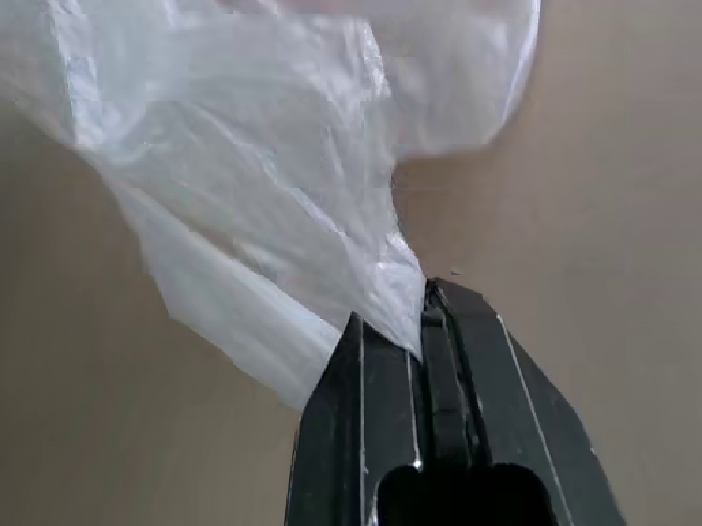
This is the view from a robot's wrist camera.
Give me the range from the camera to the point at (555, 424). Give it in centimetres. A rough figure will do.

It's 6 centimetres away.

Give the depth of the point at (390, 414) relative to the camera. Give it in centimetres. A rough figure will do.

Around 6 centimetres.

Looking at this photo, is the point at (446, 369) farther from the camera than the point at (323, 319)?

no

Tell me the distance between the camera and the point at (434, 427). Give it in centimetres. A rough figure will do.

Looks like 6 centimetres.

What's the camera's distance to the point at (364, 421)? Give it in centimetres. A rough figure will do.

About 6 centimetres from the camera.

Give me the depth of the point at (446, 318). Give it in centimetres. A rough figure will do.

About 8 centimetres.

how far is the point at (390, 414) from the point at (555, 424) in real life
Give it in centimetres. A rough figure will do.

Around 2 centimetres.

